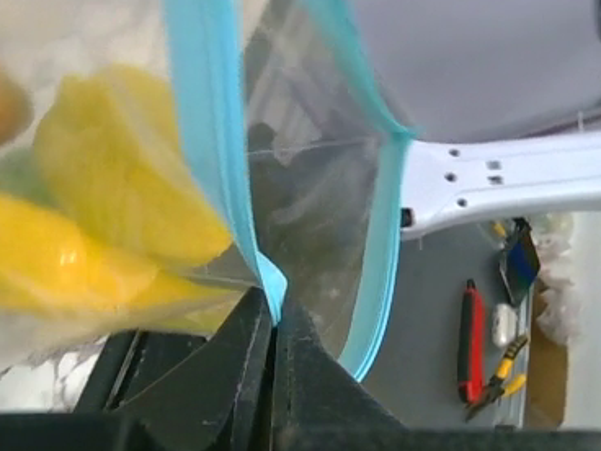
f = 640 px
Operator: Would you say the point at (51, 406) lies more than 30 in from where the camera is? Yes or no?
Robot: no
Operator: depth of the point at (466, 415)
Robot: 29.4 in
Operator: Camera distance of the point at (600, 392)?
Robot: 92.3 in
